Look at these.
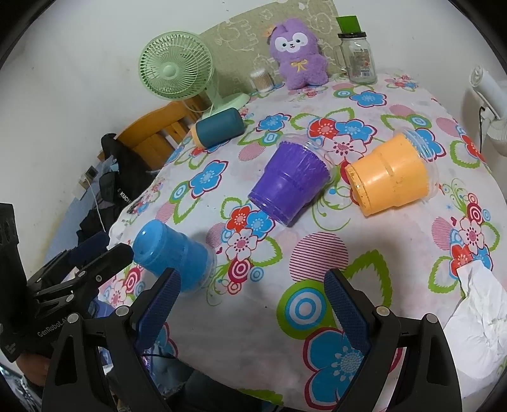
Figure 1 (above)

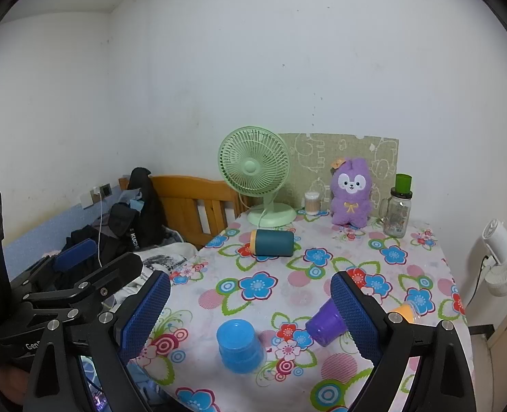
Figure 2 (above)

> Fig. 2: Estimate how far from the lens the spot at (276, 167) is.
Its depth is about 585 mm.
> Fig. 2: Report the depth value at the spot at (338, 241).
It's roughly 563 mm from the lens.
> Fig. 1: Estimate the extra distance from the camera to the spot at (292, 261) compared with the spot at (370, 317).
by 125 mm
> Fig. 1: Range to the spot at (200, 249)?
Depth: 220 mm.
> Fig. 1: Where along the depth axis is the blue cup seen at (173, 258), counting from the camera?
It's roughly 183 mm from the lens.
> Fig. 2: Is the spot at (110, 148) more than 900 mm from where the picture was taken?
yes
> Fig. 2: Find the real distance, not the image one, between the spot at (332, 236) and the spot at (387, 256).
Around 182 mm, point to point.
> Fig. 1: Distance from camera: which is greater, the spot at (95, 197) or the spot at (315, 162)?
The spot at (95, 197) is more distant.
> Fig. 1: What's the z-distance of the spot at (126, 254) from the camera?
Around 130 mm.
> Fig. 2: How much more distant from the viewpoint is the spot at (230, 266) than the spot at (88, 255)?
Close to 348 mm.
